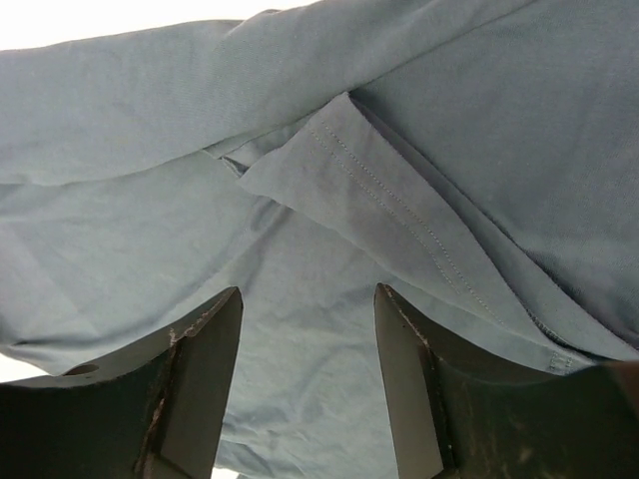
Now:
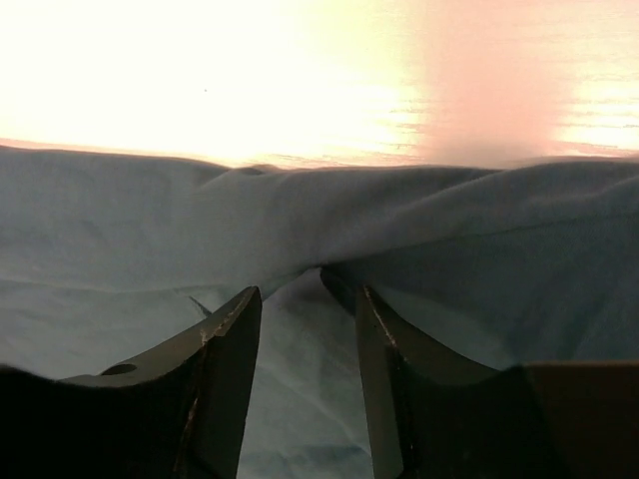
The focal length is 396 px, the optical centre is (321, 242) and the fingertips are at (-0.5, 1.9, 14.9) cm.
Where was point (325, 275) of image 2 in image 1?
[350, 102]
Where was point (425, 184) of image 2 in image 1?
out of view
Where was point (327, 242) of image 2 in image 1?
[352, 64]
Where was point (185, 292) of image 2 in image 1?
[218, 153]
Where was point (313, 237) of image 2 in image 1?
[337, 61]
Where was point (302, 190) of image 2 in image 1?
[323, 15]
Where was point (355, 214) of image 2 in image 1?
[376, 29]
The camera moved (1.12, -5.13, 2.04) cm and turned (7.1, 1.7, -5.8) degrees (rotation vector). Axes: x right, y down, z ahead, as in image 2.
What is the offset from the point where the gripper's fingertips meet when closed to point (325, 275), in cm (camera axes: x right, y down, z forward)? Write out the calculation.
In image 1: (350, 102)
Lens distortion: small
With the camera's turn undone = (350, 102) rotated by (-7.1, -1.7, 5.8) degrees = (348, 158)
Shift in y = 158 - 275 = -117 px
Pixels from centre = 158 - 242 = -84 px
Depth = (focal length * move down - pixels from centre * move ahead) / shift = (396 * (-5.13) - (-84) * 2.04) / (-117) = (-2031.48 - (-171.36)) / (-117) = -1860.12 / (-117) = 15.9 cm
Right of the camera = (x - centre x) * depth / focal length = (325 - 321) * 15.9 / 396 = 0.2 cm
Down from the camera = (y - centre y) * depth / focal length = (275 - 242) * 15.9 / 396 = 1.3 cm
Offset = (right, down, depth) - fingertips = (0.2, 1.3, 15.9) - (-0.5, 1.9, 14.9) = (0.7, -0.6, 1.0) cm
Would closing now pinch that exact spot? maybe
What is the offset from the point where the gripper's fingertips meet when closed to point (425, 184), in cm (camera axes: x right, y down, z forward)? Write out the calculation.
In image 1: out of view, so can't triangulate
Depth: about 14.1 cm
Right of the camera = (x - centre x) * depth / focal length = (425 - 321) * 14.1 / 396 = 3.7 cm
Down from the camera = (y - centre y) * depth / focal length = (184 - 242) * 14.1 / 396 = -2.1 cm
Offset = (right, down, depth) - fingertips = (3.7, -2.1, 14.1) - (-0.5, 1.9, 14.9) = (4.2, -4.0, -0.8) cm
Would closing now pinch that exact spot? no
